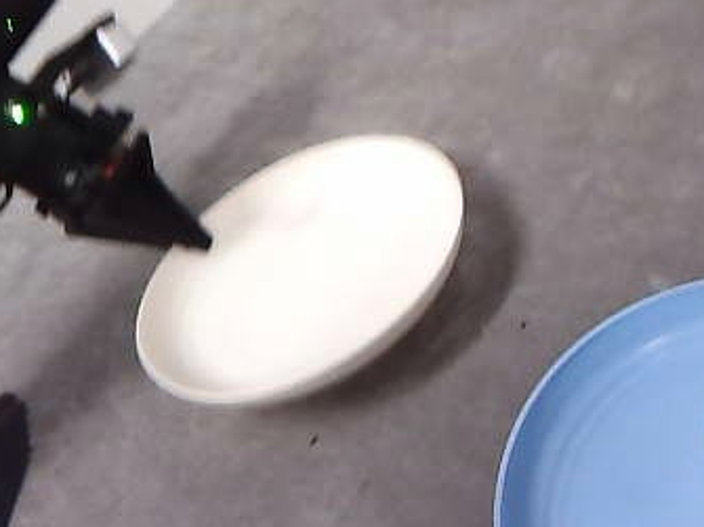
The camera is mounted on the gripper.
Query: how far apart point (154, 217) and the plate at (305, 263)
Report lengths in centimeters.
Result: approx 9.1 centimeters
